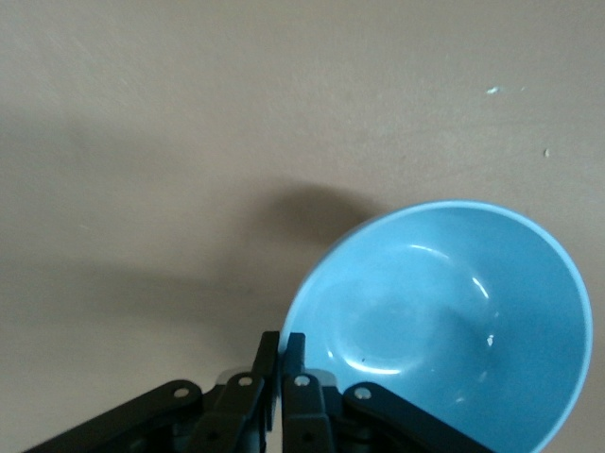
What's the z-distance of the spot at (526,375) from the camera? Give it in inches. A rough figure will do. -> About 7 in.
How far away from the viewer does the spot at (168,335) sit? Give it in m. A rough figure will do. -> About 0.21 m.
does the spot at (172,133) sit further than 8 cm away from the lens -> Yep.
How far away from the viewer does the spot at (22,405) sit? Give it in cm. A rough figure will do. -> About 21 cm.
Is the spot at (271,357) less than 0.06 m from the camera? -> Nope.
